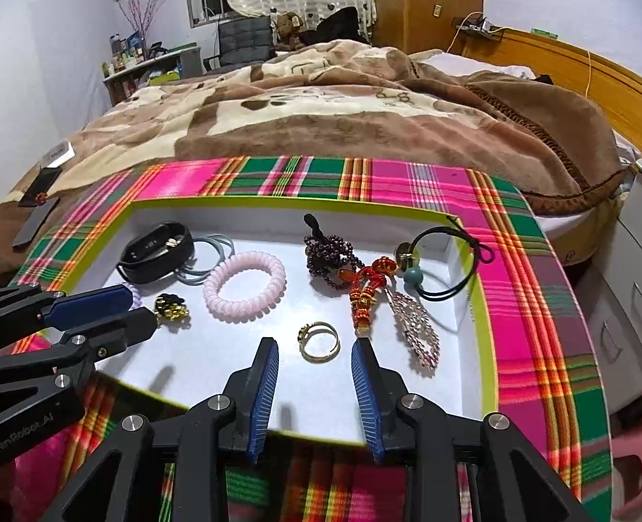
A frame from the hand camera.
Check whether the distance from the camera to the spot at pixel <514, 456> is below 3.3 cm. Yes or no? No
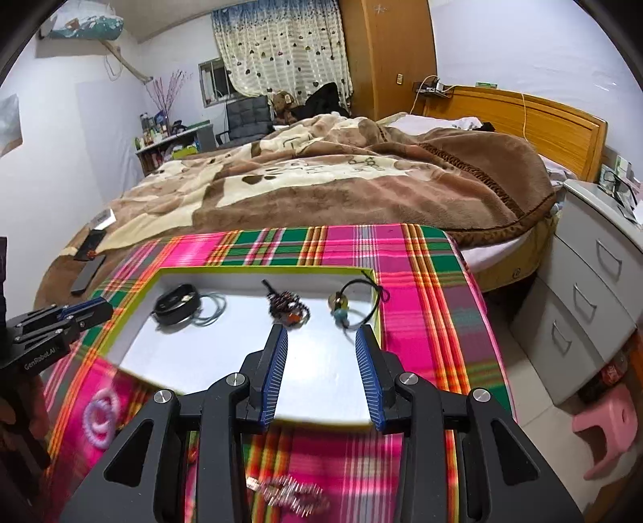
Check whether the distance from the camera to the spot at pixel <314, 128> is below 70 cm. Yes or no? No
